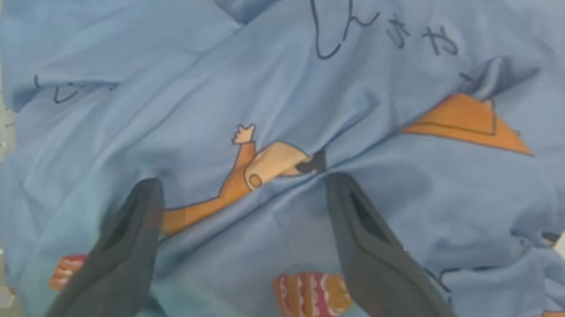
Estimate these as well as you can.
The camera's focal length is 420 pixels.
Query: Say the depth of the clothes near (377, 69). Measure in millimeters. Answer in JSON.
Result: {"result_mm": 86}
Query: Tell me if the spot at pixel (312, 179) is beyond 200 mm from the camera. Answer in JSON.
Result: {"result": false}
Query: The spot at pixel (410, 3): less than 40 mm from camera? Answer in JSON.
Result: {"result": false}
